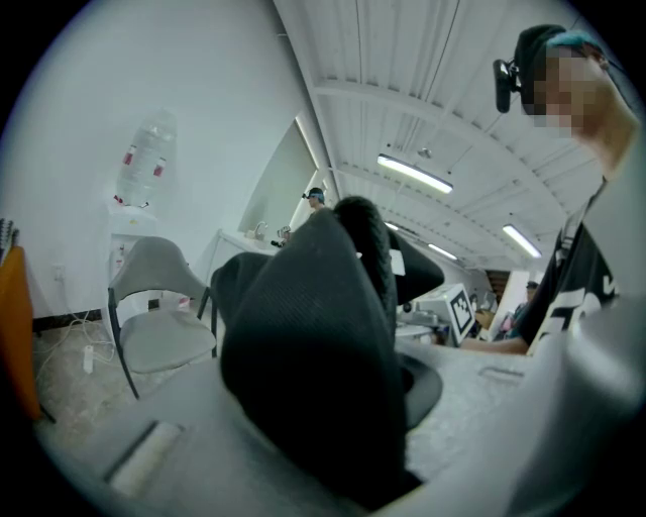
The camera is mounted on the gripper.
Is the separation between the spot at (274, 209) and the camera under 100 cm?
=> no
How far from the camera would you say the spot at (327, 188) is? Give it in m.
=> 4.481
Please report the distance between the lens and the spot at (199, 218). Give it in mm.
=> 1189
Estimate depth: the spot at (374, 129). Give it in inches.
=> 81.3
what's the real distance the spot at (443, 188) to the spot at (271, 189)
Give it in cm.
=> 293.7
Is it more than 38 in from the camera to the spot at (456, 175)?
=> yes
